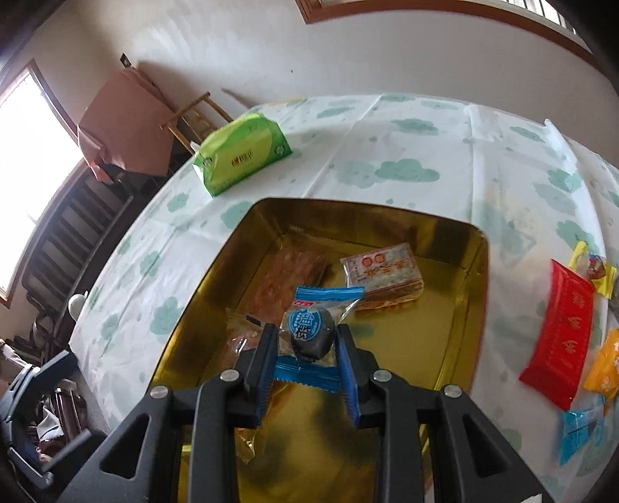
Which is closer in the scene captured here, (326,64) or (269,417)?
(269,417)

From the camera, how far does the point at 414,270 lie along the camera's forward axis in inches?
5.54

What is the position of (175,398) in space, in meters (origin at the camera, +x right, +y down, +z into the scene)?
(-0.047, 0.047, 0.067)

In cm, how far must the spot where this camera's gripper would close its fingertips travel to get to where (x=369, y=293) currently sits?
4.7

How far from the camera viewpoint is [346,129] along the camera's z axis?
1.013ft

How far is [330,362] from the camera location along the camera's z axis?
0.113m

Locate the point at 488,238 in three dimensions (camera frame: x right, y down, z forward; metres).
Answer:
(0.154, -0.024, 0.155)

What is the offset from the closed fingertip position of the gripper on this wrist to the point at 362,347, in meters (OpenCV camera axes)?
(0.038, 0.017, 0.022)

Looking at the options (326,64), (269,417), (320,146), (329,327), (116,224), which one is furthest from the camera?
(116,224)

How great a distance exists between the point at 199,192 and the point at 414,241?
0.336 metres

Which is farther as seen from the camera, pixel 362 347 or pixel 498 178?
pixel 498 178

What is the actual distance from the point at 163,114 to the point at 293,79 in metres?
1.323

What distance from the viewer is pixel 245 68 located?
1.014 meters

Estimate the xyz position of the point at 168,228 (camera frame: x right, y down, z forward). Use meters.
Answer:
(-0.214, -0.061, 0.327)

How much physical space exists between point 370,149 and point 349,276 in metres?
0.197

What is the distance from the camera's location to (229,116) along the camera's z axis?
4.258 feet

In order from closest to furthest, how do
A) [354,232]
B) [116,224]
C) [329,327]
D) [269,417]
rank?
[329,327]
[269,417]
[354,232]
[116,224]

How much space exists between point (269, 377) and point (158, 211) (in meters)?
0.425

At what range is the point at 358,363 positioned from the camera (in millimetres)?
87

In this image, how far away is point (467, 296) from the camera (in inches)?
5.35

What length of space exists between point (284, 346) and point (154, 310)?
0.694ft

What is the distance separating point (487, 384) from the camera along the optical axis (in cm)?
10.5

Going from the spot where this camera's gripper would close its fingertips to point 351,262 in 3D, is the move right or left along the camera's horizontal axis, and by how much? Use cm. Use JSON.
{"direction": "right", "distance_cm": 3.0}

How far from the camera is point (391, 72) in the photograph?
2.396 ft

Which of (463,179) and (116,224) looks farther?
(116,224)

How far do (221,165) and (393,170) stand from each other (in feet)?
0.728

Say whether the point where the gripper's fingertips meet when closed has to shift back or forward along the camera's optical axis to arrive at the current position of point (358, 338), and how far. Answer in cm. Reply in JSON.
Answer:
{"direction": "forward", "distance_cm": 2.6}
